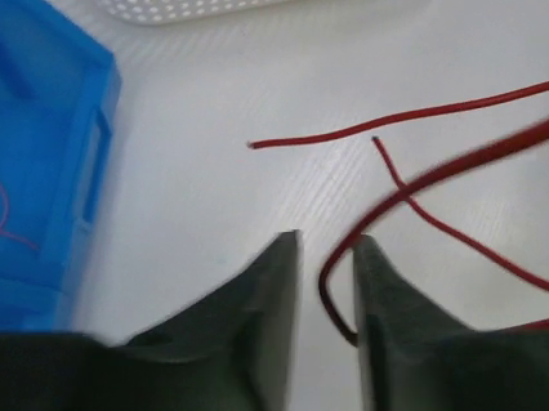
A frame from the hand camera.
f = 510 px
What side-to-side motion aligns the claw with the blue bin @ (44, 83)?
Left by 19.1cm.
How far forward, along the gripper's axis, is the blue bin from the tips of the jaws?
18.0cm.
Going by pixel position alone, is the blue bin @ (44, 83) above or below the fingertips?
Above.
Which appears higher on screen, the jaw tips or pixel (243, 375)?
The jaw tips.
